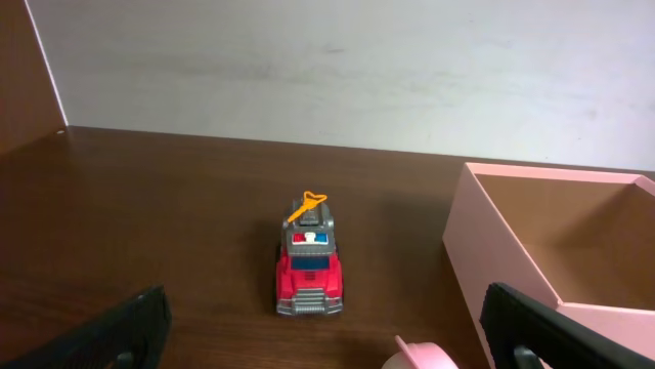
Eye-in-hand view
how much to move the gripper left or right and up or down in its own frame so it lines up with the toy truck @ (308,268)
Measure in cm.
Left by 1.7 cm, down by 11.4 cm

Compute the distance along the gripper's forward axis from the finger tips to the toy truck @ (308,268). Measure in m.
0.151 m

